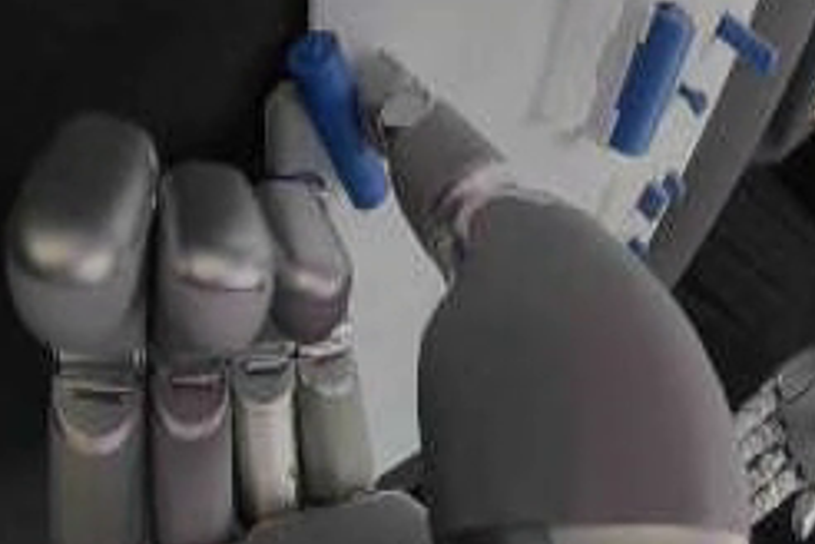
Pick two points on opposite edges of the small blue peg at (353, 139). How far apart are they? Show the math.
Real size ≈ 5.7 cm
Edge pixels: (302, 38), (384, 201)
Size in the image = √((384 - 302)² + (201 - 38)²) = 182 px
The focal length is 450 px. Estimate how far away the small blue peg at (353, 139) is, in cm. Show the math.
Depth = focal length · real size / size in the image = 450 · 5.7 / 182 = 14.1 cm
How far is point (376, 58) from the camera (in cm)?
13.2
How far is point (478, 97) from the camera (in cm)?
17.0
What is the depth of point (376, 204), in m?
0.16
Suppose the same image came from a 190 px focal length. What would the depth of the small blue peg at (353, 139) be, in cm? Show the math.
Depth = focal length · real size / size in the image = 190 · 5.7 / 182 = 6.0 cm
